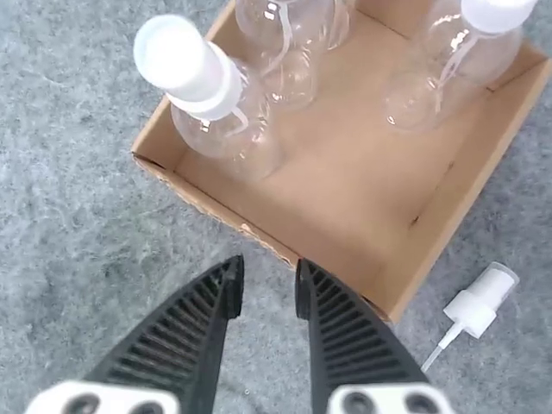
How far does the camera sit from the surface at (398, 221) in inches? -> 9.8 in
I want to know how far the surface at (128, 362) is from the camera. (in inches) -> 3.5 in
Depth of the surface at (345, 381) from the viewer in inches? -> 3.3 in
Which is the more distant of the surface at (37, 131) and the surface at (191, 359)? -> the surface at (37, 131)
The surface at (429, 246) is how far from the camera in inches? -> 7.6 in
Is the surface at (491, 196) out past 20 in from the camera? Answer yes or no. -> no
